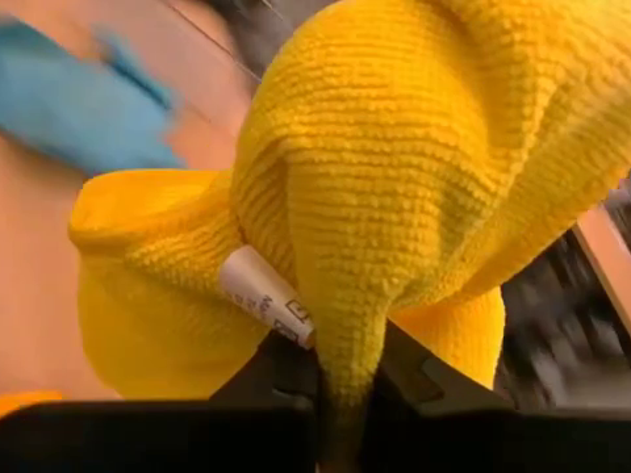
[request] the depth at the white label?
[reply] The camera is 3.2 inches from the white label.
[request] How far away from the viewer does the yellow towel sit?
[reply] That's 2.9 inches.
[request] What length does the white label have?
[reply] My estimate is 0.9 inches.
